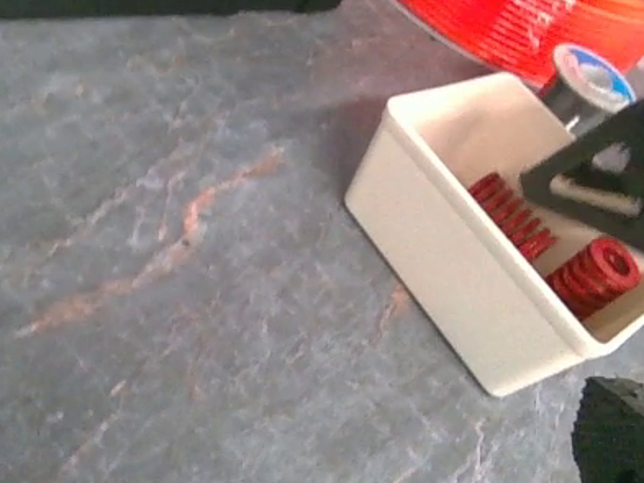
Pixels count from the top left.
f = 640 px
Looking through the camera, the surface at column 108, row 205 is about 29 centimetres away.
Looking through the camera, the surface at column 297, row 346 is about 29 centimetres away.
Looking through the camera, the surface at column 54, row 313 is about 25 centimetres away.
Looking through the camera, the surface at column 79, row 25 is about 36 centimetres away.
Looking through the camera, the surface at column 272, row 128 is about 37 centimetres away.
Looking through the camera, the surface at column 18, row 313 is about 25 centimetres away.
